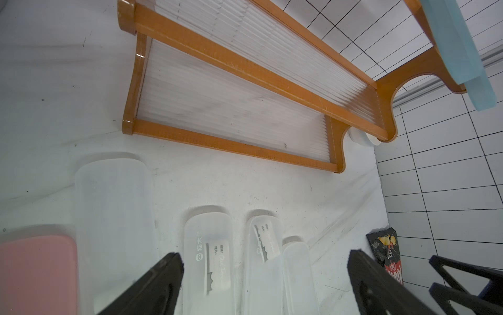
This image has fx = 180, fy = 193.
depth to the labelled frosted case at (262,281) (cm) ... 32.0
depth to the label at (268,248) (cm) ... 33.6
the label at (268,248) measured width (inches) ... 1.5
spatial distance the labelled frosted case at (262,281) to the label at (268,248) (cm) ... 5.2
